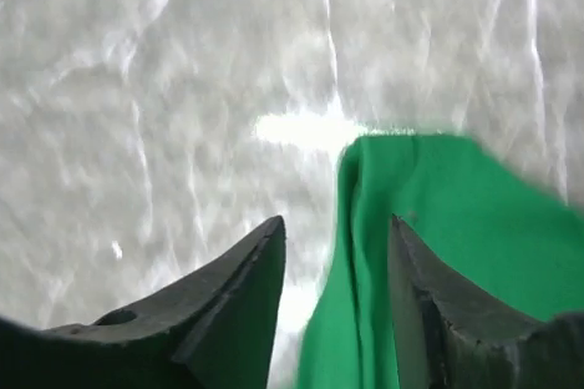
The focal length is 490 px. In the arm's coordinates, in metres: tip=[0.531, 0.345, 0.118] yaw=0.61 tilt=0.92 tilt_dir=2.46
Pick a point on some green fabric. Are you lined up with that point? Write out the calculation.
Green fabric: pixel (534, 252)
Going straight down, the gripper lands at: (409, 205)
Offset right in the picture ≈ 0.057 m
Offset up in the picture ≈ -0.020 m
Picture right, in the arm's axes = (cos(yaw), sin(yaw)) = (cos(0.61), sin(0.61)) = (0.820, 0.573)
Picture up, in the arm's axes = (-sin(yaw), cos(yaw)) = (-0.573, 0.820)
Move = offset right × picture right + offset up × picture up = 0.057 × (0.820, 0.573) + (-0.020) × (-0.573, 0.820) = (0.058, 0.016) m
Goal = tip + move = (0.531, 0.345) + (0.058, 0.016) = (0.589, 0.361) m
Length of the move = √(0.058² + 0.016²) = 0.060 m
Lined up (within 0.02 m)? 0.060 ≥ 0.02, so no
